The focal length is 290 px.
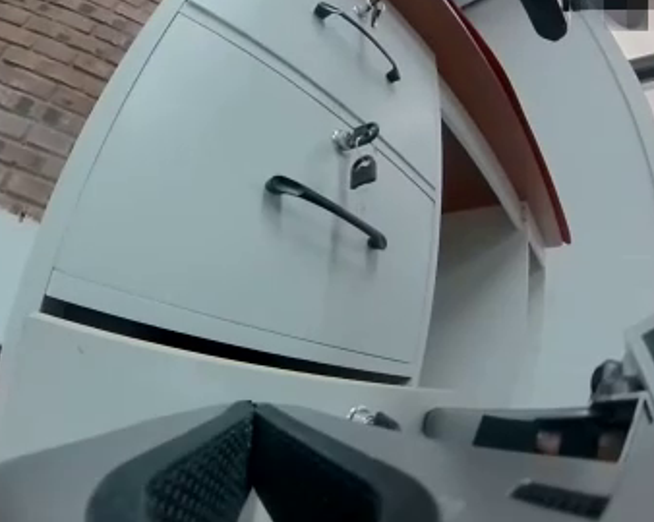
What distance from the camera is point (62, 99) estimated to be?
0.45m

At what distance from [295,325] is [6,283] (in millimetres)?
626

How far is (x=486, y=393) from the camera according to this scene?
25.91 inches

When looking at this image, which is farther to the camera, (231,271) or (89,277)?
(231,271)

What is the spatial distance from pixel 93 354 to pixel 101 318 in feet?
0.11

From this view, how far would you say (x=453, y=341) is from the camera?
2.505 ft

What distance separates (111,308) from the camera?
4.22 inches

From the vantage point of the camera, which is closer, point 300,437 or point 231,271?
point 300,437

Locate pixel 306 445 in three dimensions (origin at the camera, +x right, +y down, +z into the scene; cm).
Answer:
(-0.4, 5.4, 7.8)

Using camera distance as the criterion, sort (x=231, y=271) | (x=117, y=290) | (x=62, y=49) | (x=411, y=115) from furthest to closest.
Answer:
(x=62, y=49) → (x=411, y=115) → (x=231, y=271) → (x=117, y=290)

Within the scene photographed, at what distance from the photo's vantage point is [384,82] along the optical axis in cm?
28.4

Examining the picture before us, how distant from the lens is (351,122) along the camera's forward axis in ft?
0.78

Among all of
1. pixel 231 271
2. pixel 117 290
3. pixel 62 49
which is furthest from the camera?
pixel 62 49

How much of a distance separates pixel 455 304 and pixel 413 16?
669 mm

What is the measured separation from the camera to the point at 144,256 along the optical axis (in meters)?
0.12

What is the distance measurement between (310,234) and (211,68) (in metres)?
0.12

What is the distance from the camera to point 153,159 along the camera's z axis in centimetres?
12.4

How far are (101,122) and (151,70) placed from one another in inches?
1.76

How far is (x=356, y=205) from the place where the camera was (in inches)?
9.18

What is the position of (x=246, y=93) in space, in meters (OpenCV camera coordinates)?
(-0.047, -0.108, 0.167)

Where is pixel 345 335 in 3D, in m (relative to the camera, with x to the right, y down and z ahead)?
(0.015, 0.055, 0.216)

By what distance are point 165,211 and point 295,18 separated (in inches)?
8.00
